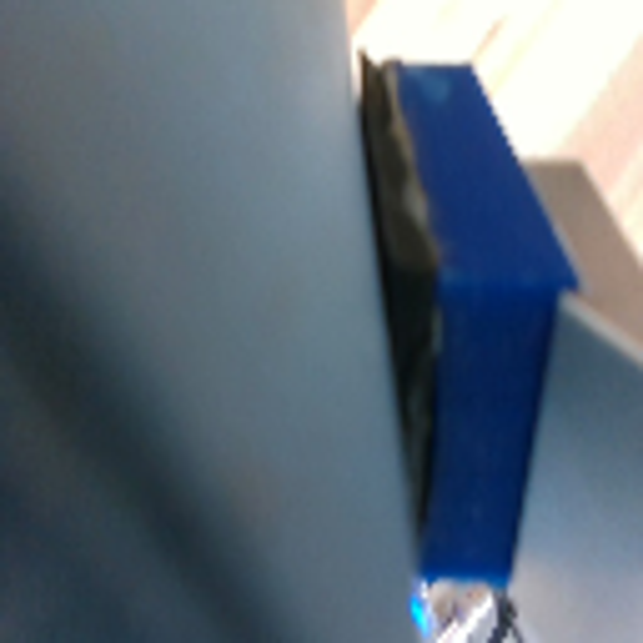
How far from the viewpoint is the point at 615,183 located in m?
0.52

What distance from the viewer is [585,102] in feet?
1.57

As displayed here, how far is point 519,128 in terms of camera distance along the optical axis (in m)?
0.46

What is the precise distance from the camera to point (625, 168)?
0.52 metres

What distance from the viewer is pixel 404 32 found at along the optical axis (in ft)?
1.32

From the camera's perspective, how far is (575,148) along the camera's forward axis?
0.49 m

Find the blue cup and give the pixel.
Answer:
(489,278)

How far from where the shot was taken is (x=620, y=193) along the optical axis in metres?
0.52

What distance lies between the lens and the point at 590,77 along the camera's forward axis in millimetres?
473
